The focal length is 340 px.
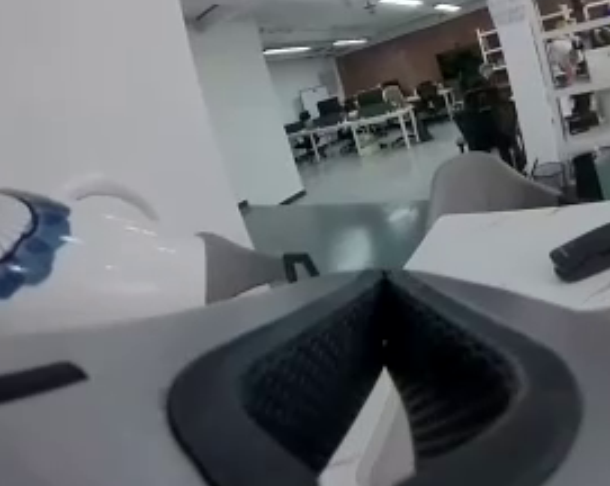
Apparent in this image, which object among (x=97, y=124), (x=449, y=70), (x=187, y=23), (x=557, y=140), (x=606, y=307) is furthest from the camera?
(x=449, y=70)

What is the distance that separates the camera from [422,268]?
706mm

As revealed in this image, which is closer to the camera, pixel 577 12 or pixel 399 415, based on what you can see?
pixel 399 415

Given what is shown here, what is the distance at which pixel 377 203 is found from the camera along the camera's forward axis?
145.73 inches

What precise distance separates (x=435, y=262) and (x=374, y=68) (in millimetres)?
5184

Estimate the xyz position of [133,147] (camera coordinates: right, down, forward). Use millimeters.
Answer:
(-577, -277, 1092)

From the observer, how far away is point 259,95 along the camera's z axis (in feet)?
14.980

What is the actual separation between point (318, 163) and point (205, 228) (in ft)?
15.829

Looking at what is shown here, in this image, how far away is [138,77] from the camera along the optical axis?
105.9 centimetres

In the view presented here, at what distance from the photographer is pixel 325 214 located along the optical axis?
3898mm

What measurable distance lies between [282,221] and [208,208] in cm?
276.8

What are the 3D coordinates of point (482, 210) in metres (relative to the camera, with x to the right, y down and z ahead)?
(0.615, -0.083, 1.103)

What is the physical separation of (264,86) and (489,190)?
4266mm

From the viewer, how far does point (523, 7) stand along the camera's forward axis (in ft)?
4.864

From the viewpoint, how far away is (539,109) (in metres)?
1.779

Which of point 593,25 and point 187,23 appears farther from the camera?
point 187,23

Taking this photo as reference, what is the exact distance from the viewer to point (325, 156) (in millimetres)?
6065
